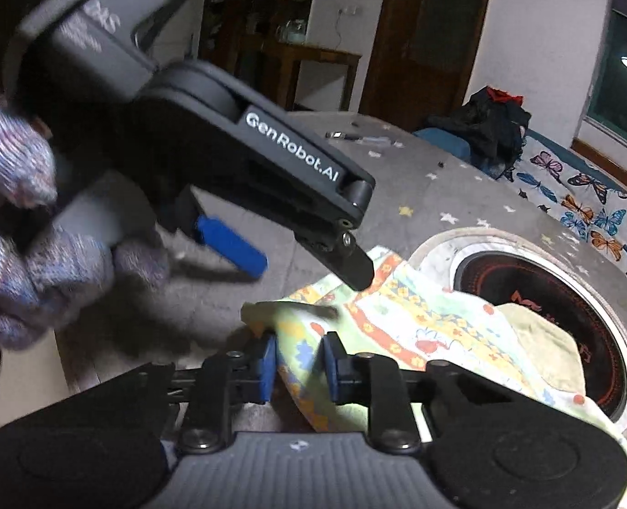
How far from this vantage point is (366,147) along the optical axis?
0.552 meters

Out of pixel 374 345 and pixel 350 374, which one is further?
pixel 374 345

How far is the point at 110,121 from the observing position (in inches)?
3.92

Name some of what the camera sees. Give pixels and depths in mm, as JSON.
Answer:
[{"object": "garment", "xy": [418, 325], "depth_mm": 203}]

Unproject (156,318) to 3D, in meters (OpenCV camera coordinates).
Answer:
(-0.099, 0.040, 0.195)

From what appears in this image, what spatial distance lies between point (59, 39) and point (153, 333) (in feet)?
0.548

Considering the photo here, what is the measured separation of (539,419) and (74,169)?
157mm

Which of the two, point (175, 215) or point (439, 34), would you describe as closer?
point (175, 215)

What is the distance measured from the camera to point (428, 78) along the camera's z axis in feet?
7.076

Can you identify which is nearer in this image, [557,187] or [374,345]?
[374,345]

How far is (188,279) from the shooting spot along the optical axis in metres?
0.229

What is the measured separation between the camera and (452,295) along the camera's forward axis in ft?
0.780

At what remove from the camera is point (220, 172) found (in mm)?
111

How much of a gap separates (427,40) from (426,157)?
211.8 centimetres

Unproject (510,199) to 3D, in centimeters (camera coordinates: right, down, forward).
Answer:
(35.1, -9.8, 52.5)

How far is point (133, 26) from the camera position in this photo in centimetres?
8.5

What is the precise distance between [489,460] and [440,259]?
295 millimetres

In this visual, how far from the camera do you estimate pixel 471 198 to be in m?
0.473
